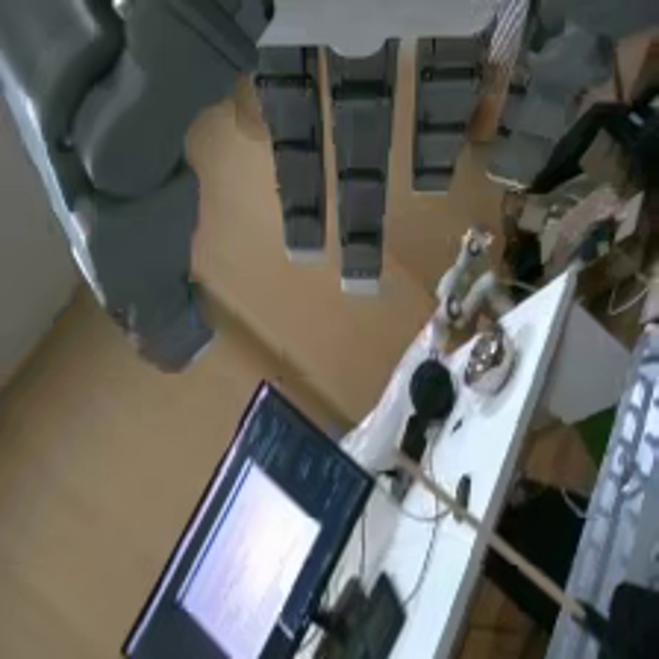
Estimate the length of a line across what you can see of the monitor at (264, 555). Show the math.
Physical size ≈ 31.8 cm
Endpoints: (193, 518), (324, 586)
Apparent size = √((324 − 193)² + (586 − 518)²) = 148 px
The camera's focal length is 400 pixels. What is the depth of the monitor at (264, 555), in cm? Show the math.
Distance from the camera = focal length × physical size ÷ apparent size = 400 × 31.8 ÷ 148 = 85.9 cm
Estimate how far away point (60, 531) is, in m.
2.35
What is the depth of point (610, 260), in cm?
185.2
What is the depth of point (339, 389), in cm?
260.6
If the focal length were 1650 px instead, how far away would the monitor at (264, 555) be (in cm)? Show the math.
Distance from the camera = focal length × physical size ÷ apparent size = 1650 × 31.8 ÷ 148 = 354.5 cm
